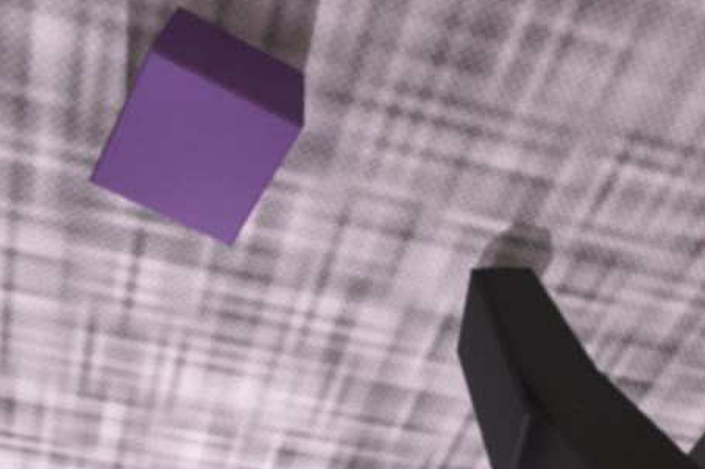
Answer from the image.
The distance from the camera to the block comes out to 12.3 cm.
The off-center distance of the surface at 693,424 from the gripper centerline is 14.0 cm right.
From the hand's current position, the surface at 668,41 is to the right.
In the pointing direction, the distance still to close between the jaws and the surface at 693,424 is 5.3 cm.
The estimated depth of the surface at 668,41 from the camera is 14.7 cm.
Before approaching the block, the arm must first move 0.1 cm right and 2.0 cm up.
